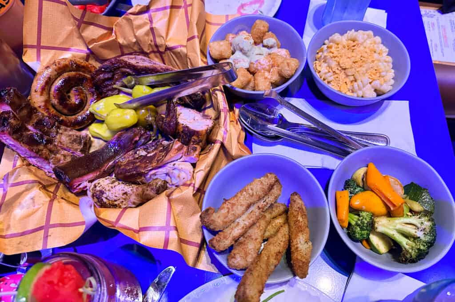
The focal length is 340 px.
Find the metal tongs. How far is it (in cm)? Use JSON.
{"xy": [182, 89], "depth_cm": 41.3}
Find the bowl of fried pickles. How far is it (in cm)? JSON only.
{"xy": [264, 220], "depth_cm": 38.2}
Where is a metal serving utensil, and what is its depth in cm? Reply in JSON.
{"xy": [309, 129], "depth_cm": 44.9}
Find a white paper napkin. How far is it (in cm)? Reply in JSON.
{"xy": [346, 121], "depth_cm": 47.5}
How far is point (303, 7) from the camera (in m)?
0.560
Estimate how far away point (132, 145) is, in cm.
43.8
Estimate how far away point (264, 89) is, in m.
0.453
